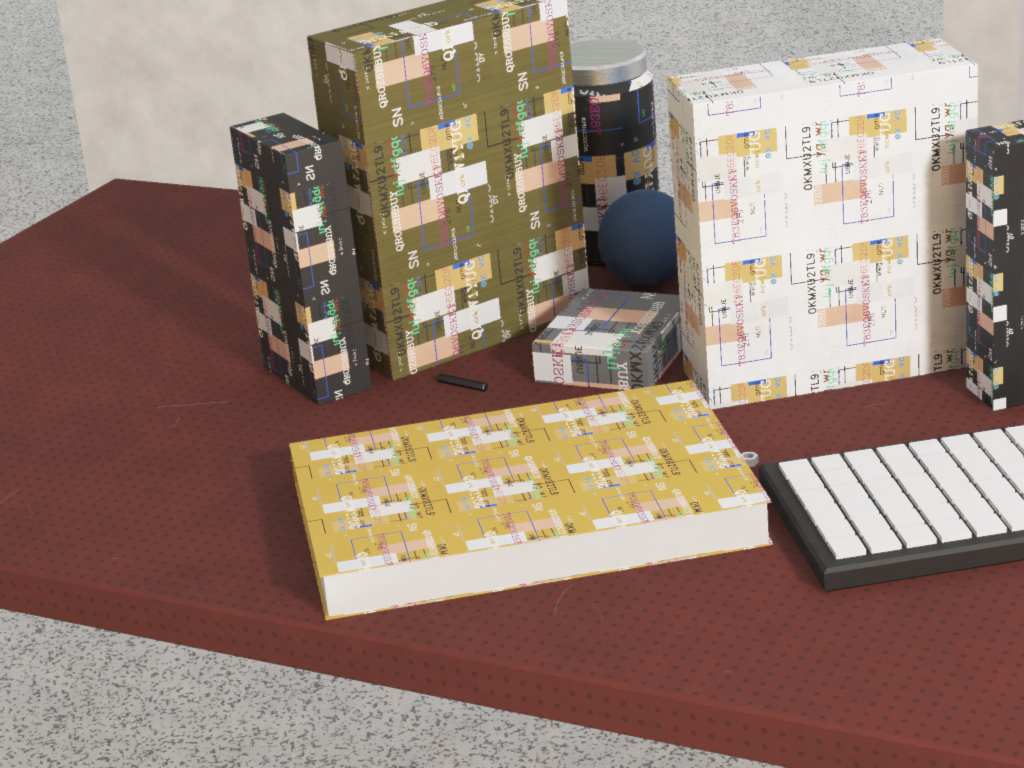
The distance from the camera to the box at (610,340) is 1.43 m.
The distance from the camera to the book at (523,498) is 1.24 m.
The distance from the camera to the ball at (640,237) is 1.54 m.
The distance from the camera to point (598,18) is 4.72 m.
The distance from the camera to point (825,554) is 1.18 m.
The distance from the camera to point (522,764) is 2.25 m.
